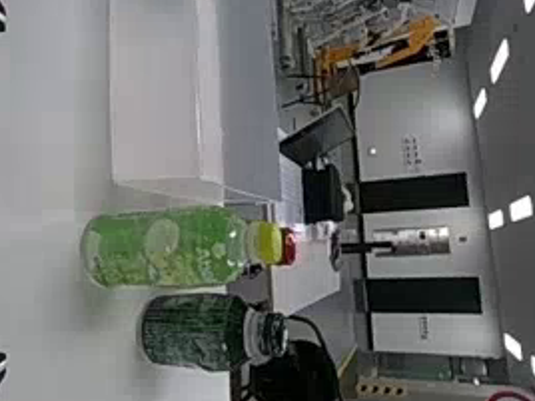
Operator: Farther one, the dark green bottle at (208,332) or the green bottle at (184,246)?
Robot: The dark green bottle.
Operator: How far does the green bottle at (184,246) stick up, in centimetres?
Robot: About 14.8 cm.
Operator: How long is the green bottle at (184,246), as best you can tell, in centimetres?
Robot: About 15.6 cm.
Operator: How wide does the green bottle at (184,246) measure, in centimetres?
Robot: About 5.9 cm.
